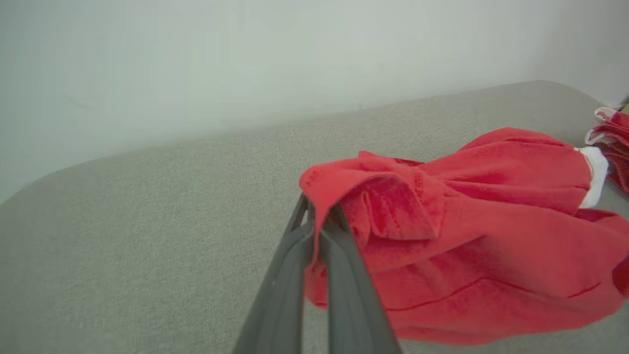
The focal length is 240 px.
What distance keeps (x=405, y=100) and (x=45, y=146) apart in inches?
29.94

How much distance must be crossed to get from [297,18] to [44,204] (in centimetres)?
44.2

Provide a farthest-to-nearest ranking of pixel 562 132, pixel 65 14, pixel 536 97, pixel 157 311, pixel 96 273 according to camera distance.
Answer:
pixel 536 97 → pixel 562 132 → pixel 65 14 → pixel 96 273 → pixel 157 311

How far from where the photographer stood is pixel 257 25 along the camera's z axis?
0.396m

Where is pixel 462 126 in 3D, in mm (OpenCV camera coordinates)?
(219, -65, 355)

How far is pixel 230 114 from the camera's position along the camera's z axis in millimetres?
494

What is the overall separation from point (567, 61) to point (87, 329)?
113.7cm

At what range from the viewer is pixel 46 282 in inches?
8.25

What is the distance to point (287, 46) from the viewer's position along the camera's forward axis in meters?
0.433

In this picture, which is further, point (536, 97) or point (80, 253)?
point (536, 97)

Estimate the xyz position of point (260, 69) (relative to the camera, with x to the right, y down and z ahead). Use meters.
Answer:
(-0.099, -0.187, 0.447)

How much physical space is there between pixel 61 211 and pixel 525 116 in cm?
65.7

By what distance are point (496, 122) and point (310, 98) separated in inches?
13.22

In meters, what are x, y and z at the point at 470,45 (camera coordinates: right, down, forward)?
(0.355, -0.283, 0.539)

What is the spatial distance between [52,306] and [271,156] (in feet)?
0.817

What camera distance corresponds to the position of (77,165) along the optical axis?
342mm

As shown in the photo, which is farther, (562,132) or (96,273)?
(562,132)

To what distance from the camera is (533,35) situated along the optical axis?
1.863 ft

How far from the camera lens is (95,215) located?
0.259 meters

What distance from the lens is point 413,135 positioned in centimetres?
33.8

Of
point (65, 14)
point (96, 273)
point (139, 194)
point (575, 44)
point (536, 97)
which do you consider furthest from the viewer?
point (575, 44)

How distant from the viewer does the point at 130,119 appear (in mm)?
445
